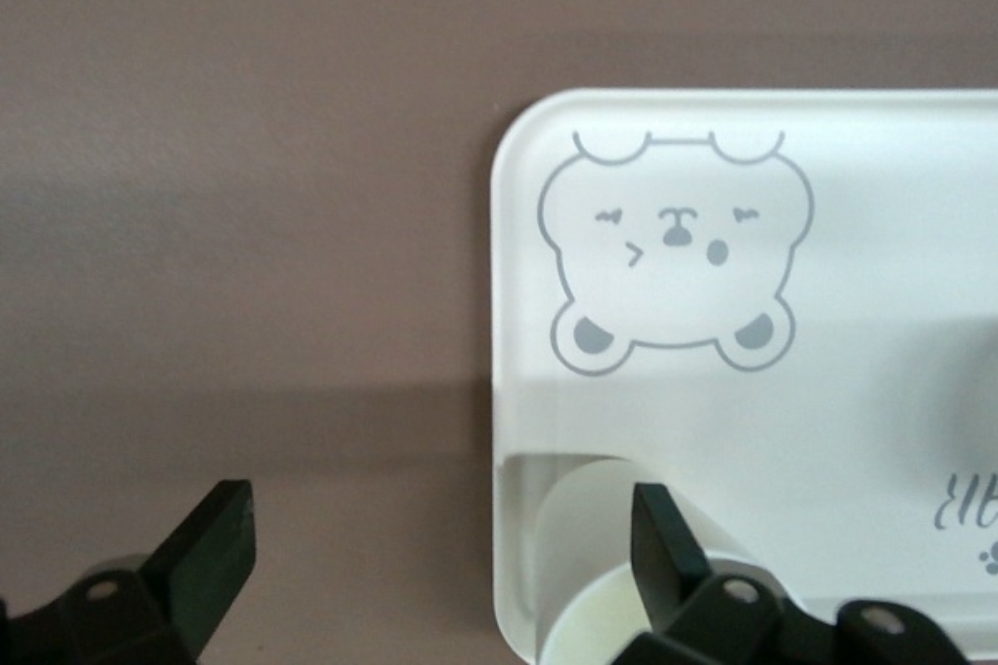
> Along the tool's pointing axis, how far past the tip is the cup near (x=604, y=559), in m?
~0.020 m
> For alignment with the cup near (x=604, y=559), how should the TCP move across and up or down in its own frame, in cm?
right: 4.6 cm, down: 2.3 cm
